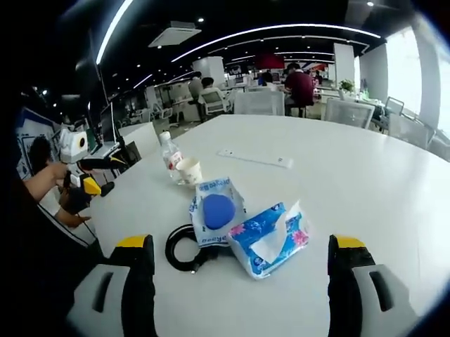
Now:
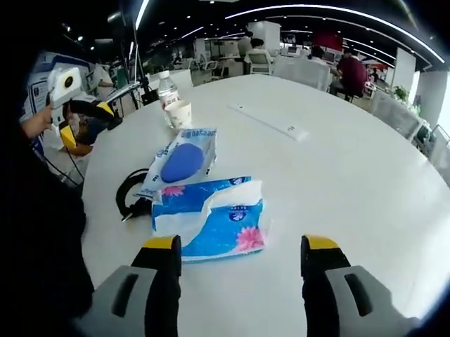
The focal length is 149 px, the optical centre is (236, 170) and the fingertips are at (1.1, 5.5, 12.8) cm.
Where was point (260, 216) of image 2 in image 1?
[299, 222]
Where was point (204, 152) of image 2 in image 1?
[230, 197]
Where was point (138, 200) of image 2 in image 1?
[200, 250]
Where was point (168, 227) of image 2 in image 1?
[262, 248]
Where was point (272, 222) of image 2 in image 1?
[308, 222]
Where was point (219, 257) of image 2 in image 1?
[289, 257]
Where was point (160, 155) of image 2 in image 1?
[192, 210]
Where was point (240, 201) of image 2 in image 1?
[292, 216]
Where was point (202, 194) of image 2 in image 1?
[256, 225]
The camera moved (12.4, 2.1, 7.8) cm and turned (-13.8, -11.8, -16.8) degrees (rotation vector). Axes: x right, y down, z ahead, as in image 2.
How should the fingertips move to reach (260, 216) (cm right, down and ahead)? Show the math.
Same point in image 1: (299, 222)
Lens distortion: too large to triangulate
Estimated depth ≈ 18.5 cm
Right of the camera ≈ 3.1 cm
Down from the camera ≈ 6.0 cm
From the fingertips = (right, down, depth) - fingertips = (3.1, 6.0, 18.5) - (1.1, 5.5, 12.8) = (2.0, 0.5, 5.7) cm
Would closing now pinch that exact spot? no
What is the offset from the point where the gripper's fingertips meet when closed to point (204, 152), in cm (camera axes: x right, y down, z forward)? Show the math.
Same point in image 1: (230, 197)
Lens distortion: small
With the camera's turn undone = (230, 197) rotated by (13.8, 11.8, 16.8) degrees = (258, 163)
Shift in x = 258 - 204 = 54 px
Pixels from centre = 258 - 236 = 22 px
Depth = (focal length · move right - pixels from centre · move ahead) / shift = (149 · 12.4 - 22 · 7.8) / 54 = (1847.6 - 171.6) / 54 = 1676 / 54 = 31.0 cm
Right of the camera ≈ -6.8 cm
Down from the camera ≈ -4.1 cm
From the fingertips = (right, down, depth) - fingertips = (-6.8, -4.1, 31.0) - (1.1, 5.5, 12.8) = (-7.9, -9.6, 18.2) cm
Would closing now pinch that exact spot? no
